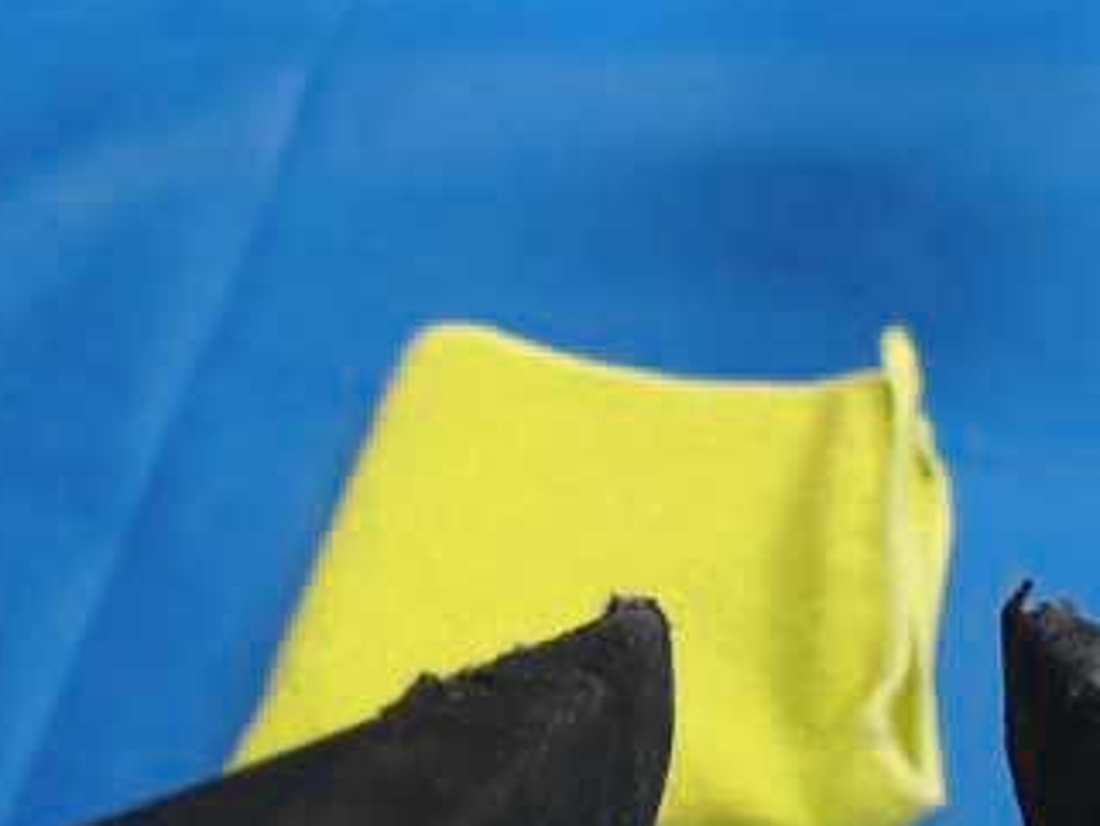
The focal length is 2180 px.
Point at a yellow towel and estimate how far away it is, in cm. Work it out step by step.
Pixel: (532, 484)
Edge pixels: (307, 595), (937, 611)
Size in the image = sqrt((937 - 307)^2 + (611 - 595)^2) = 630 px
Actual size ≈ 14.3 cm
Depth = focal length * actual size / size in the image = 2180 * 14.3 / 630 = 49.5 cm
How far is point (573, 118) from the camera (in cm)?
66.1
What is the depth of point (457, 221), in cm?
62.4
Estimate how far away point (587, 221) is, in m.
0.625
